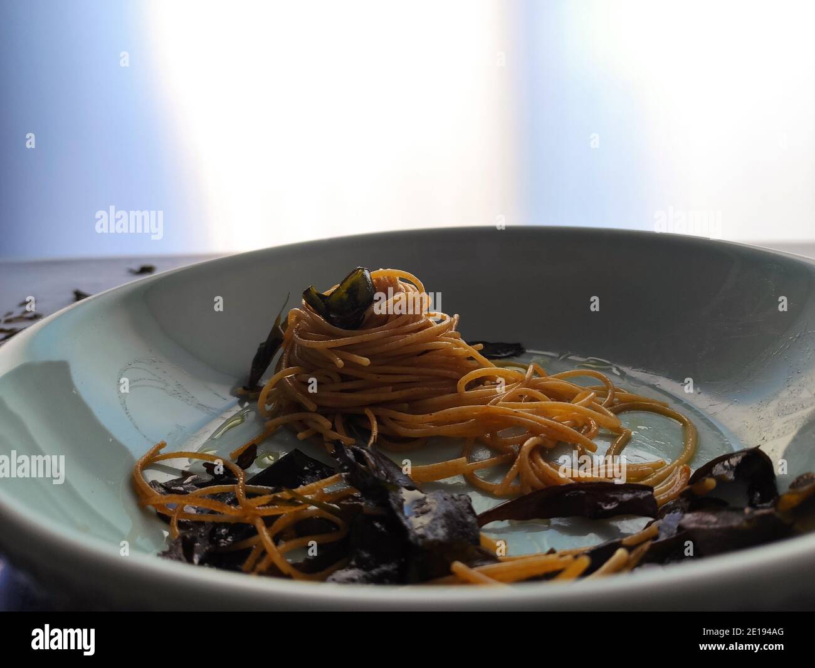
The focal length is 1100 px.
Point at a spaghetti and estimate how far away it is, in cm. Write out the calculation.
Pixel: (402, 416)
Edge pixels: (138, 465), (692, 424)
Span in the image = √((692 - 138)² + (465 - 424)²) = 556 px
Physical span ≈ 14.5 cm
Distance = focal length × physical span / span in the image = 1100 × 14.5 / 556 = 28.7 cm
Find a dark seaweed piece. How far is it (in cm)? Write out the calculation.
Pixel: (578, 502)
Edge pixels: (478, 516), (652, 497)
Span in the image = √((652 - 478)² + (516 - 497)²) = 175 px
Physical span ≈ 3.7 cm
Distance = focal length × physical span / span in the image = 1100 × 3.7 / 175 = 23.3 cm
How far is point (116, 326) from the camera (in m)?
0.29
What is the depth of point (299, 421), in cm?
28.9
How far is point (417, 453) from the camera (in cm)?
27.6
